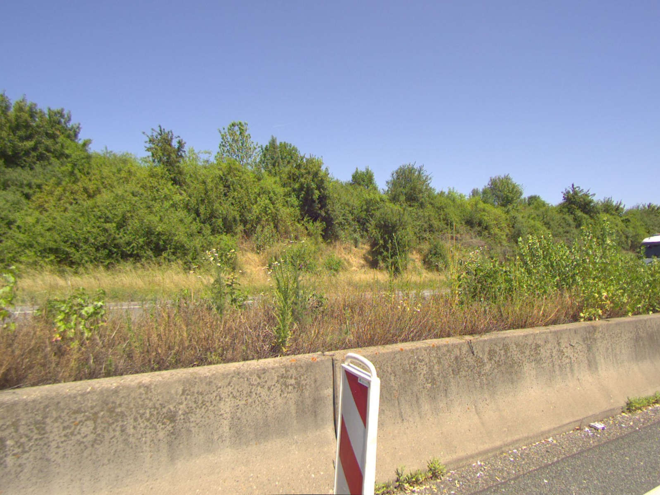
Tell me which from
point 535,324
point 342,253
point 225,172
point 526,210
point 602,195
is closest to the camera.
point 535,324

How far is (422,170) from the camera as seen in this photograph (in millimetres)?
40533

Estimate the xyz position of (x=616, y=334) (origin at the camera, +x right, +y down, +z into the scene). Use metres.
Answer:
(3.08, 0.90, 4.47)

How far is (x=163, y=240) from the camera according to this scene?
22491 mm

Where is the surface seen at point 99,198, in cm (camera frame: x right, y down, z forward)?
(-1239, -255, 2145)

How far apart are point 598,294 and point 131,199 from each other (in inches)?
892

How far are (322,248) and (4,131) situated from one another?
20475 millimetres

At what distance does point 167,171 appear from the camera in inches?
1023

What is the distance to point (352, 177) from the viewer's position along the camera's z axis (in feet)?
145

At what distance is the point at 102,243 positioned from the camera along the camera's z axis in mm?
20841

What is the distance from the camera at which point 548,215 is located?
4747cm

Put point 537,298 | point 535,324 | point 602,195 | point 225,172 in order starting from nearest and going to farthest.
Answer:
point 535,324 → point 537,298 → point 225,172 → point 602,195

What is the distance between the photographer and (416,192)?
3806 centimetres

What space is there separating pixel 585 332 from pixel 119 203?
22.0 metres

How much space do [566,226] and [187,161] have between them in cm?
4153

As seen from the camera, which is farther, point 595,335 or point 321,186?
point 321,186

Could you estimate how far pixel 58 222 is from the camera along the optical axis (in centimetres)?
2007

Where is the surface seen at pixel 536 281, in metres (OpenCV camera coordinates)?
(2.43, 0.39, 4.89)

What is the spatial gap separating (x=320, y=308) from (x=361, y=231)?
3013 centimetres

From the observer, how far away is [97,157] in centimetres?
2525

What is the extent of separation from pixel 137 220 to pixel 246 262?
7086 millimetres

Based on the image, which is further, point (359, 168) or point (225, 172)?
point (359, 168)

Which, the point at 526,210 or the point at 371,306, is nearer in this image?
the point at 371,306
